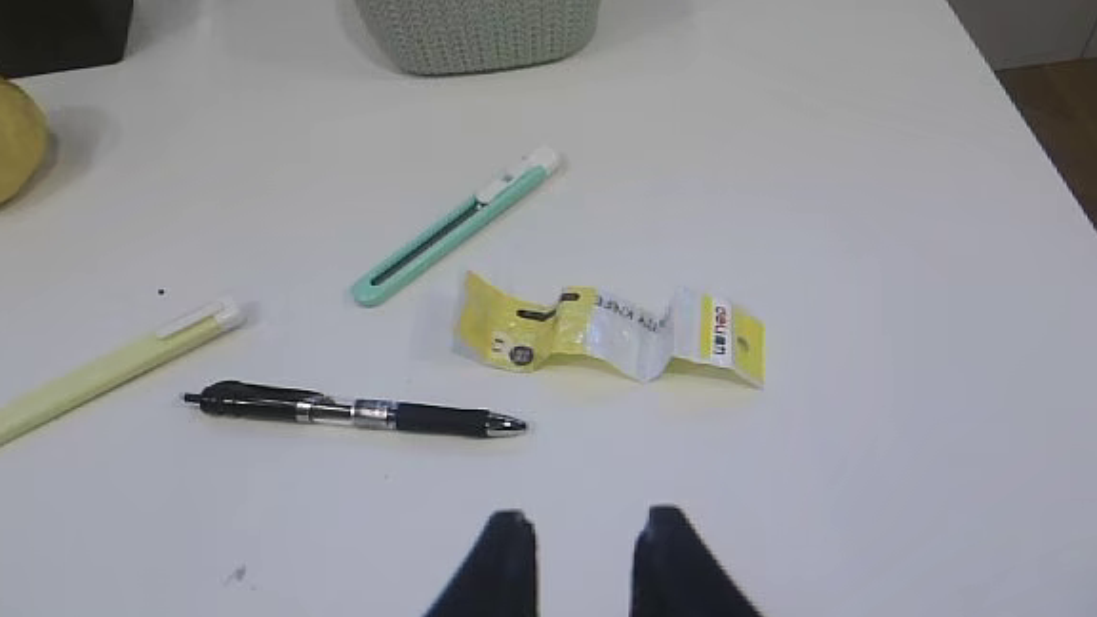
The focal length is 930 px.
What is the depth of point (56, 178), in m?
0.498
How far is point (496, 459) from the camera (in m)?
0.379
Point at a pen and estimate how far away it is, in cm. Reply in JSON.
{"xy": [229, 397], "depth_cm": 39.2}
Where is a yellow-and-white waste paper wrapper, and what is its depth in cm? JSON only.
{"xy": [513, 334], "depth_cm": 41.5}
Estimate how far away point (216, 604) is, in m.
0.347
